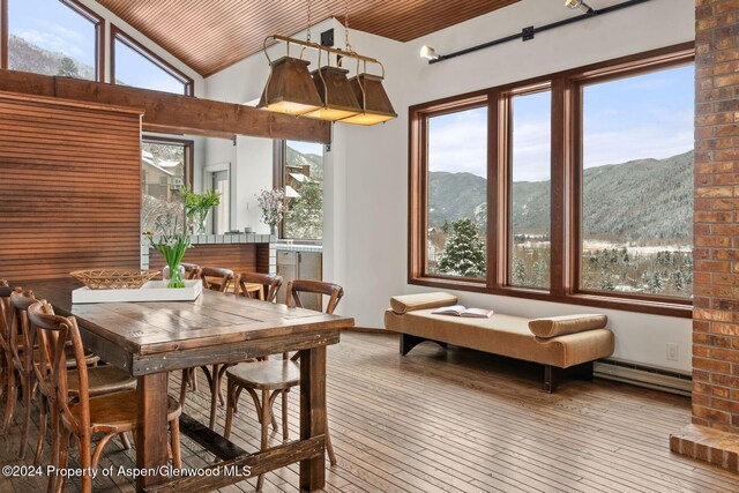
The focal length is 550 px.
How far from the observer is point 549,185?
16.8ft

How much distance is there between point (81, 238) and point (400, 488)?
4362 millimetres

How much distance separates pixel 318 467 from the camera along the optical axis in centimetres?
258

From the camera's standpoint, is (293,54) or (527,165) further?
(293,54)

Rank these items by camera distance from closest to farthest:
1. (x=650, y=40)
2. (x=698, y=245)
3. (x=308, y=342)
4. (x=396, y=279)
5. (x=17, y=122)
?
(x=308, y=342)
(x=698, y=245)
(x=650, y=40)
(x=17, y=122)
(x=396, y=279)

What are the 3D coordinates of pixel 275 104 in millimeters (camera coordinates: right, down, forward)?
(-532, -803, 3096)

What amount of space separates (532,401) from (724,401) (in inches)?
48.8

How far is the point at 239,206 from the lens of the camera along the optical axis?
8453 millimetres

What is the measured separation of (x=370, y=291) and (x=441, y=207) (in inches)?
51.3

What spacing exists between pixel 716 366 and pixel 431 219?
3.58 metres

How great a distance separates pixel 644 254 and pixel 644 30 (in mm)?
1771

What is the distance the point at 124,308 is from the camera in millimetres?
2816

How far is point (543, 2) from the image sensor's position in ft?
16.4

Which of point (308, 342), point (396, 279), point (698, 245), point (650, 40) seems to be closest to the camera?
point (308, 342)

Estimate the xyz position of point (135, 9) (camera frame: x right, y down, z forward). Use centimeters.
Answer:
(-318, -322, 745)

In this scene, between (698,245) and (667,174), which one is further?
(667,174)

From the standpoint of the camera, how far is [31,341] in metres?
2.47

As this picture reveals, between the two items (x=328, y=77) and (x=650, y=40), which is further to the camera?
(x=650, y=40)

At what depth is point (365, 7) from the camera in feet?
19.2

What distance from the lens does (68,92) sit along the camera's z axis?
18.0 ft

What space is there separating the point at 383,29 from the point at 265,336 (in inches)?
190

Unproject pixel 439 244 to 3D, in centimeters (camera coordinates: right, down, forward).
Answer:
(79, -3, 616)

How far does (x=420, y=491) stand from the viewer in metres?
2.55
